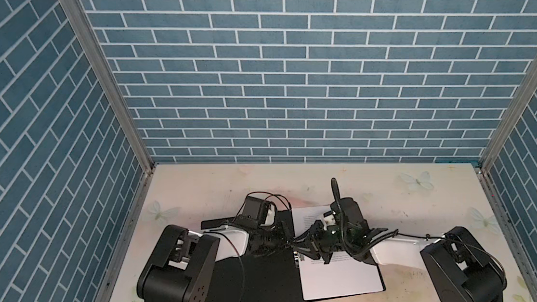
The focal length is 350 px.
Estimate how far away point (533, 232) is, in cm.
103.5
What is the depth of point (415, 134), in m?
1.190
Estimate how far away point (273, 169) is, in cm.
123.5
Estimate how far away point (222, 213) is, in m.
1.102
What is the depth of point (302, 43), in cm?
94.4
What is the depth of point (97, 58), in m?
0.948
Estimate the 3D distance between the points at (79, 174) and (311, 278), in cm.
65.6
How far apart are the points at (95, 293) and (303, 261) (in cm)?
57.7
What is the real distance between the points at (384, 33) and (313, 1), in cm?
20.4
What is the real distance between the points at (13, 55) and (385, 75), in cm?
86.6
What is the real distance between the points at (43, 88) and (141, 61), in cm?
27.8
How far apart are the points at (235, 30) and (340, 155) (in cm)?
54.5
